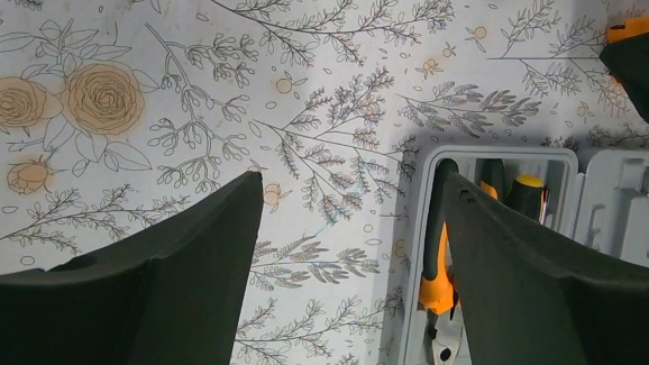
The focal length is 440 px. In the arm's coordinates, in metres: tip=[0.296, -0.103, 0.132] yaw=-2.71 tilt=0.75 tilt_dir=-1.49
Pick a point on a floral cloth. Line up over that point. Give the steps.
Floral cloth: pixel (281, 14)
Where the gripper would land: (292, 122)
Error right in the image ≈ -0.005 m
Error up in the image ≈ 0.064 m
Image right, in the arm's axes = (cos(yaw), sin(yaw)) = (cos(-2.71), sin(-2.71)) = (-0.908, -0.418)
Image up, in the arm's axes = (-sin(yaw), cos(yaw)) = (0.418, -0.908)
Move = error right × image right + error up × image up = -0.005 × (-0.908, -0.418) + 0.064 × (0.418, -0.908) = (0.031, -0.056) m
New position = tip + move = (0.296, -0.103) + (0.031, -0.056) = (0.327, -0.159) m
Length of the move = √(0.031² + (-0.056)²) = 0.064 m
Already lined up (within 0.02 m)? 0.064 ≥ 0.02, so no
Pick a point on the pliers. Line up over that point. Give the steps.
Pliers: pixel (438, 293)
Where the gripper would land: (292, 122)
Error right in the image ≈ 0.090 m
Error up in the image ≈ -0.115 m
Image right, in the arm's axes = (cos(yaw), sin(yaw)) = (cos(-2.71), sin(-2.71)) = (-0.908, -0.418)
Image up, in the arm's axes = (-sin(yaw), cos(yaw)) = (0.418, -0.908)
Move = error right × image right + error up × image up = 0.090 × (-0.908, -0.418) + (-0.115) × (0.418, -0.908) = (-0.130, 0.067) m
New position = tip + move = (0.296, -0.103) + (-0.130, 0.067) = (0.166, -0.036) m
Length of the move = √((-0.130)² + 0.067²) = 0.146 m
Already lined up (within 0.02 m)? 0.146 ≥ 0.02, so no
